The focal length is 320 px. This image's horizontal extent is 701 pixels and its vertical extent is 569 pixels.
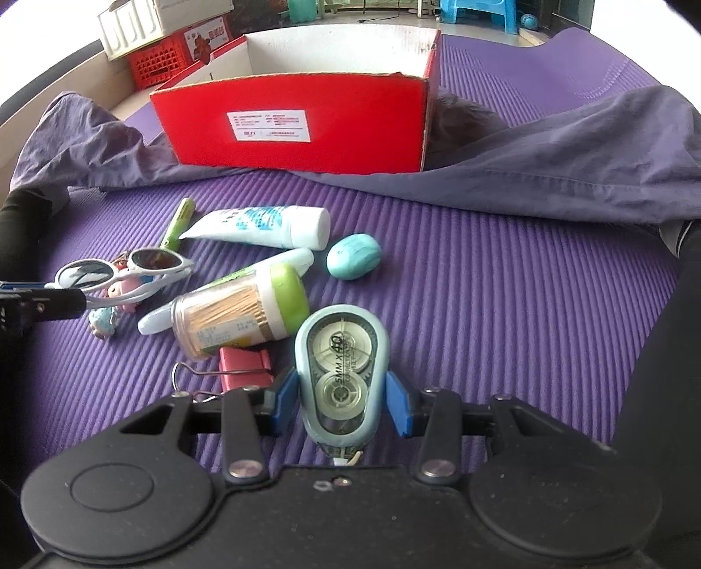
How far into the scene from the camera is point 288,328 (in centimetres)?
19.0

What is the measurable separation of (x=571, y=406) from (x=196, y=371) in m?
0.25

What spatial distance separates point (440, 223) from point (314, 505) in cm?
25.3

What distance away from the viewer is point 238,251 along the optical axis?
26.5 cm

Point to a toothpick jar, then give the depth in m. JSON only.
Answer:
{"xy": [237, 311], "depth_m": 0.184}

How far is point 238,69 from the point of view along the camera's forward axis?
37.4 centimetres

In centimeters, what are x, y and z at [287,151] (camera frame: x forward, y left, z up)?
(29.1, 5.5, 14.3)

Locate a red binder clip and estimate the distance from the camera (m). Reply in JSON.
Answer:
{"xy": [243, 366], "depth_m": 0.187}

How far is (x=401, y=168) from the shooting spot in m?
0.27

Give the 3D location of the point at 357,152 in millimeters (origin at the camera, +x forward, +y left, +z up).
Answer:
(271, -12, 131)

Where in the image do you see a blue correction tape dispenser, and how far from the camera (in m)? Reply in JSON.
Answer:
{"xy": [342, 377], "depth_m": 0.146}

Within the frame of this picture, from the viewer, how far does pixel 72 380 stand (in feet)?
0.68

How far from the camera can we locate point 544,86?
47.5 centimetres

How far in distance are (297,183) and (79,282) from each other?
0.730 feet

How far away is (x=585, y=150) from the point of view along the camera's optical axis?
0.22 m

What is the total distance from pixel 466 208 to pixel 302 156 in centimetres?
16.0

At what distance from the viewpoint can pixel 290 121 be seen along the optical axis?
0.846 ft

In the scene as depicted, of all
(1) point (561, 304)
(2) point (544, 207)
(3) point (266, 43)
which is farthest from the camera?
(3) point (266, 43)

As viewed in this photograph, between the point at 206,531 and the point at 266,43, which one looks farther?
the point at 266,43

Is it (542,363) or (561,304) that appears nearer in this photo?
(542,363)
